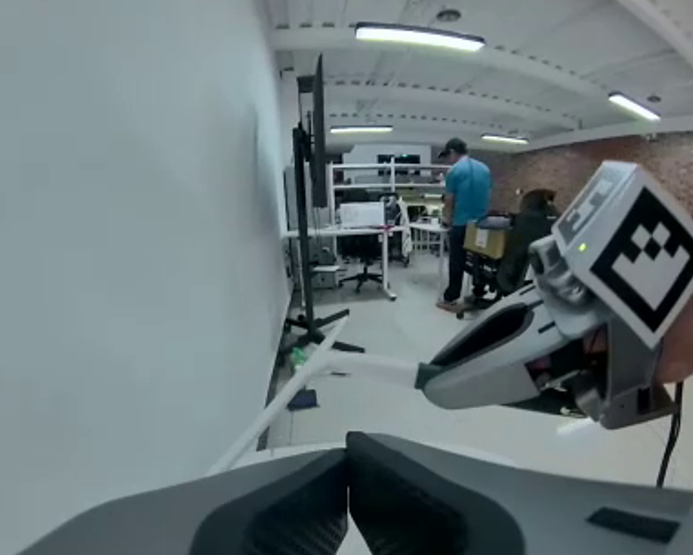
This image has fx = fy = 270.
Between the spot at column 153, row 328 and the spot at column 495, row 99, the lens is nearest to the spot at column 153, row 328.
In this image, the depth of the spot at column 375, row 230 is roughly 2.58 m.
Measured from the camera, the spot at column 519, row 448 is 0.98 m away.
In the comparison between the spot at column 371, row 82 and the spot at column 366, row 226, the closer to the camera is the spot at column 366, row 226.
